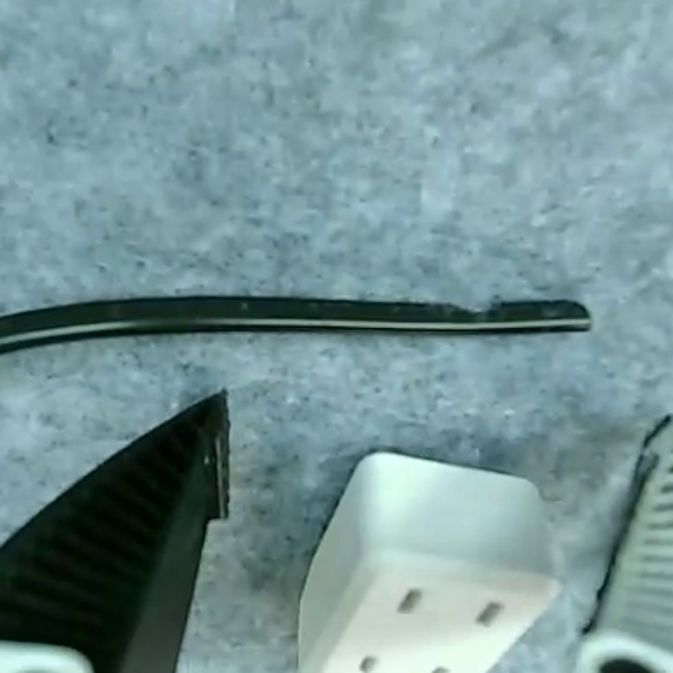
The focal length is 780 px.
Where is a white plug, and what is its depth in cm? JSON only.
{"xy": [431, 573], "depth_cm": 11.0}
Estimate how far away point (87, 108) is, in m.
0.098
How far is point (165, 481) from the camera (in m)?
0.108
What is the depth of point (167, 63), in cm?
9.5
